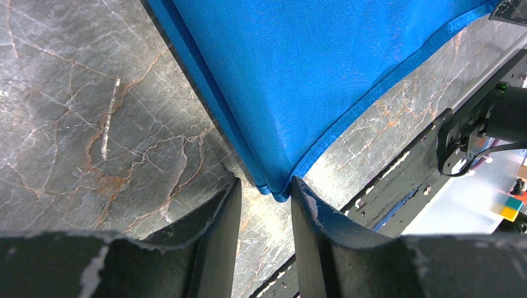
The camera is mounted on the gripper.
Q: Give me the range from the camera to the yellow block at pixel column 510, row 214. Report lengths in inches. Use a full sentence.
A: Along the camera's viewing axis, the yellow block at pixel column 510, row 214 is 25.9 inches out.
